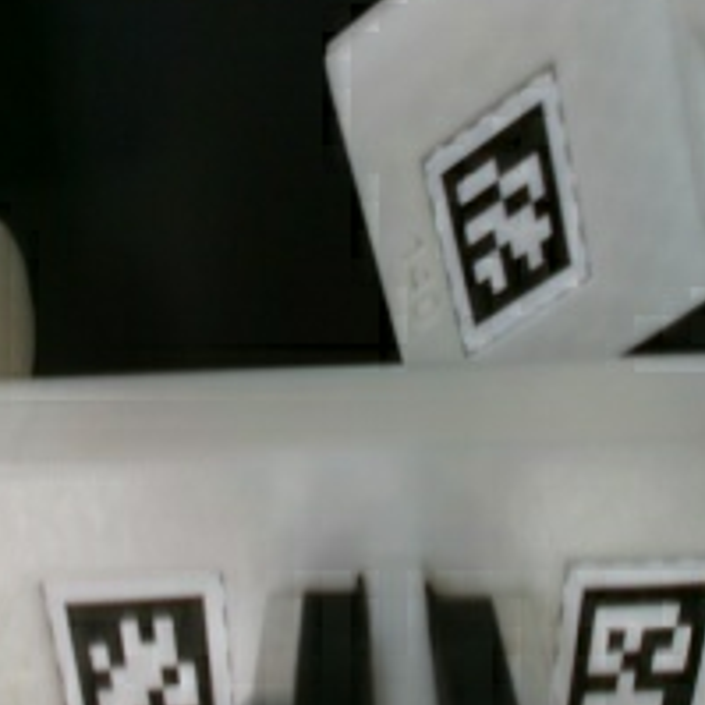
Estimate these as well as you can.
<question>Please tell me the depth of pixel 157,334 as seen from the camera.</question>
<answer>It's roughly 12.8 centimeters from the lens.</answer>
<question>Please tell me the depth of pixel 242,147 as seen from the camera.</question>
<answer>It's roughly 11.8 centimeters from the lens.</answer>
<question>Please tell me the depth of pixel 306,271 as seen from the camera.</question>
<answer>It's roughly 12.4 centimeters from the lens.</answer>
<question>Please tell me the depth of pixel 557,111 as seen from the camera.</question>
<answer>It's roughly 10.3 centimeters from the lens.</answer>
<question>Please tell me the depth of pixel 614,356 as seen from the camera.</question>
<answer>It's roughly 11.3 centimeters from the lens.</answer>
<question>Please tell me the depth of pixel 157,278 as seen from the camera.</question>
<answer>It's roughly 12.5 centimeters from the lens.</answer>
